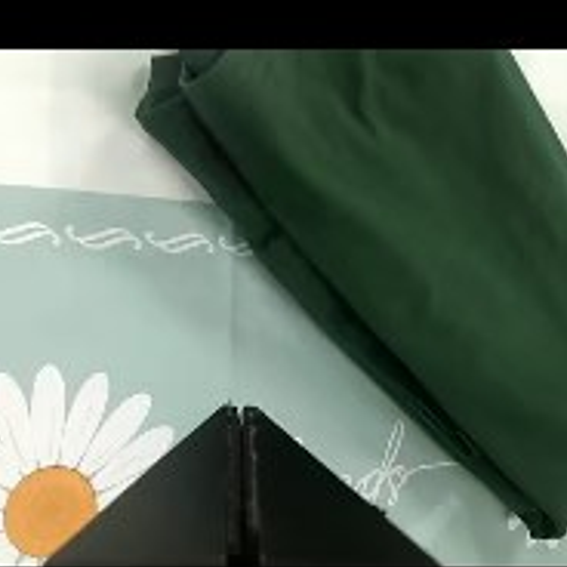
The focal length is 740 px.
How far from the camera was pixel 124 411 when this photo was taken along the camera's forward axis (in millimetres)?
312

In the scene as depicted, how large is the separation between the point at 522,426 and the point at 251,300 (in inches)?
6.53

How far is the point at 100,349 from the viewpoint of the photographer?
1.006 ft

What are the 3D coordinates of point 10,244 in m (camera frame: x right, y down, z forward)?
(-0.107, -0.015, 0.288)

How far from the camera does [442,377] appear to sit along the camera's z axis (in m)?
0.378

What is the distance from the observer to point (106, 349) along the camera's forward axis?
30.8cm

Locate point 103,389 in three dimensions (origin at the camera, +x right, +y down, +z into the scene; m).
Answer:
(-0.076, 0.045, 0.308)

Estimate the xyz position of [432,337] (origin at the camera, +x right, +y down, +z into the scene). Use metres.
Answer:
(0.074, 0.027, 0.370)

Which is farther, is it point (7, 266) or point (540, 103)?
point (540, 103)

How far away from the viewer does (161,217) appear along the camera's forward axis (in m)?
0.321

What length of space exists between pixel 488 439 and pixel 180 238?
0.197 meters

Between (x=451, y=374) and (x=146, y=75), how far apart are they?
0.206 meters

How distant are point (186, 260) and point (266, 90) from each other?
0.082m

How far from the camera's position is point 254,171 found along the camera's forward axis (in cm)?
33.3

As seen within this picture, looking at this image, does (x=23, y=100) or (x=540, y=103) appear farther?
(x=540, y=103)

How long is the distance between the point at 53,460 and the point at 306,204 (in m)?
0.156

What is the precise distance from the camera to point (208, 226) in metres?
0.333

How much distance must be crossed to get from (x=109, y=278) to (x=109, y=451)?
73mm

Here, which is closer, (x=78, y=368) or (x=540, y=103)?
(x=78, y=368)

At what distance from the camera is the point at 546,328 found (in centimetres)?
40.4

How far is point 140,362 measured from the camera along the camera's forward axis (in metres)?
0.316
